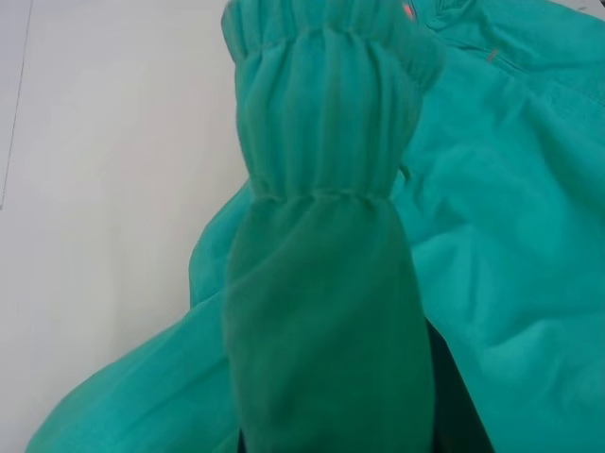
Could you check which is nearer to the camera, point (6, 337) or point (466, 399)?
Point (466, 399)
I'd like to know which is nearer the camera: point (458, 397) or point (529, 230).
Point (458, 397)
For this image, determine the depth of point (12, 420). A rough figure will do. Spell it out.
One hundred seventy-four millimetres
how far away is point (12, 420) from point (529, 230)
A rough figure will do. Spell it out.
Two hundred fifty-six millimetres
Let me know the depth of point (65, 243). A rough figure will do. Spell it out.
Two hundred two millimetres
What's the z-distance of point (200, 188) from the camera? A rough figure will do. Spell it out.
One hundred ninety-two millimetres
